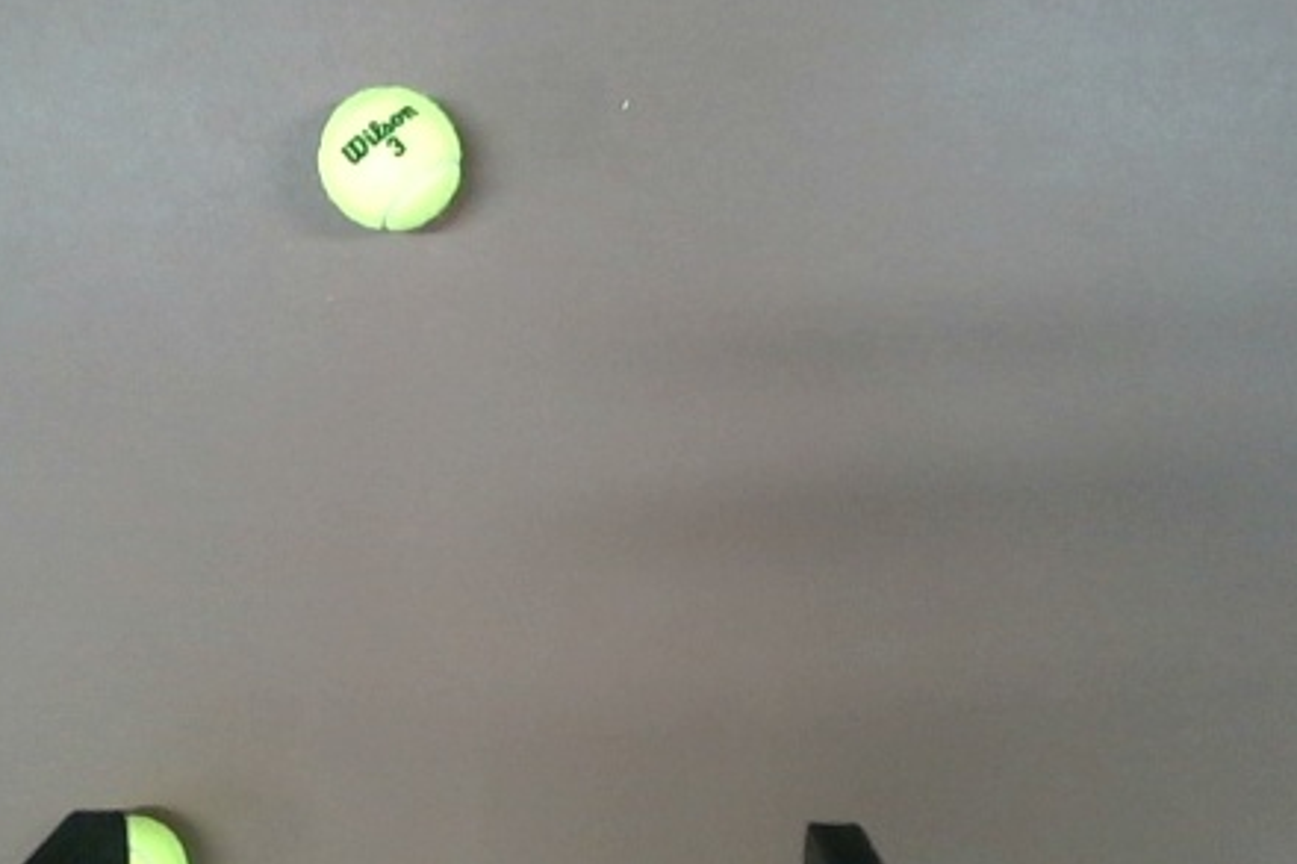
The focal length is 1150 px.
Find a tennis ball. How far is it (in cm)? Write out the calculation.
Position in the image: (390, 140)
Opposite edges: (383, 229), (396, 85)
Apparent size = √((396 - 383)² + (229 - 85)²) = 145 px
Physical size ≈ 6.7 cm
Depth = focal length × physical size / apparent size = 1150 × 6.7 / 145 = 53.1 cm
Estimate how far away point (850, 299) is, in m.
0.61
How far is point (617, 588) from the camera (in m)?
0.64
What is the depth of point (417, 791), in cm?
66.6
